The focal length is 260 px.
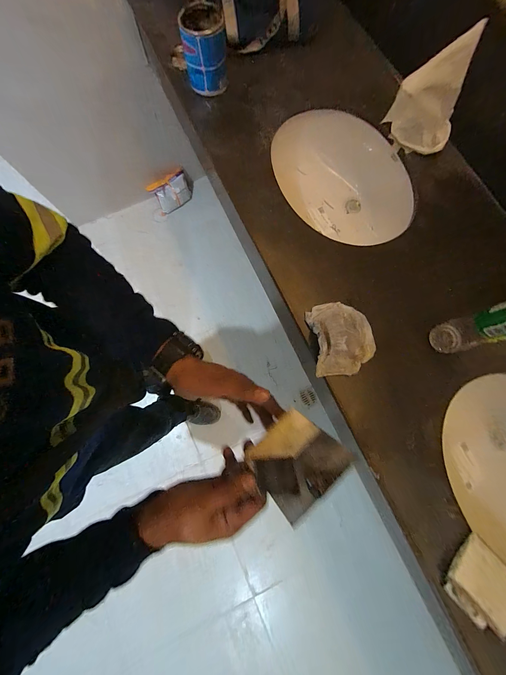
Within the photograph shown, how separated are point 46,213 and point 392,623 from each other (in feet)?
5.516

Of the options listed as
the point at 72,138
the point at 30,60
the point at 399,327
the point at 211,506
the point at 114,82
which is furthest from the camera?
the point at 72,138

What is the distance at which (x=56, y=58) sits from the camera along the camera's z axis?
992 mm

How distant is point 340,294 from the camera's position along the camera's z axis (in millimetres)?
646

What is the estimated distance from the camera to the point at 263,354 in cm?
132.5

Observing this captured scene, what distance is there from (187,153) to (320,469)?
66.41 inches

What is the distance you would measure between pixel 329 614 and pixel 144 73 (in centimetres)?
233.5

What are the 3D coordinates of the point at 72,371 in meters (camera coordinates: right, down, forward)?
(-0.218, 0.041, 0.309)

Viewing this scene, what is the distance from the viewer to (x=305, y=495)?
29.2cm

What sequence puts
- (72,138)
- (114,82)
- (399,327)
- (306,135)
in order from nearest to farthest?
(399,327) → (306,135) → (114,82) → (72,138)

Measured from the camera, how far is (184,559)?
1.312 metres

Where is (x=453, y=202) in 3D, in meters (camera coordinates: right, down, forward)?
(0.451, -0.304, 0.576)

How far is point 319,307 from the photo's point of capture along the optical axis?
0.560m

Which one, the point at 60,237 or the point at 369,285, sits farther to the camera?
the point at 369,285

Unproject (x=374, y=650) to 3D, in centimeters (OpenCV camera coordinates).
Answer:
(44.8, 115.2, 94.2)

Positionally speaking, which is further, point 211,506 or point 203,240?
point 203,240

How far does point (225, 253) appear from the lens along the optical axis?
146.2 cm

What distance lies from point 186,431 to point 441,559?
1040 mm

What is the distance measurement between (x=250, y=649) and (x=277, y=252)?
159.4cm

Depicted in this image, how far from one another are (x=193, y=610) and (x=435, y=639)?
966 mm

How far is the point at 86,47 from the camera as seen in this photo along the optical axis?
0.977 meters

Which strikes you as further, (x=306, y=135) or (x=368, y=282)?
(x=306, y=135)

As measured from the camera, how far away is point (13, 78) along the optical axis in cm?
97.7
